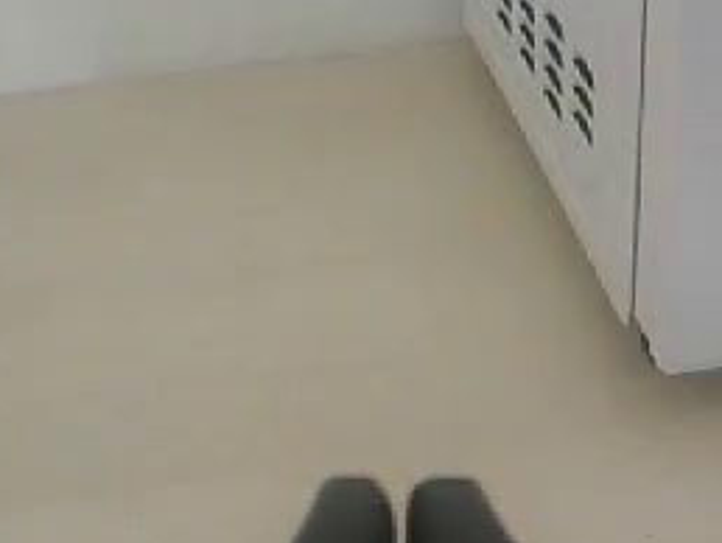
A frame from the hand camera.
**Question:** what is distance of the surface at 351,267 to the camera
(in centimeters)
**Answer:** 51.8 cm.

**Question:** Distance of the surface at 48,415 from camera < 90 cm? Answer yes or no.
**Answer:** Yes.

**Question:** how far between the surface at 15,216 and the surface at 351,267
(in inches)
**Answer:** 5.9 in.

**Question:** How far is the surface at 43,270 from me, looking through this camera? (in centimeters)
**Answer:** 53.4 cm.

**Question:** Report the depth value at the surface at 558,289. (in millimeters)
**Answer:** 493 mm.

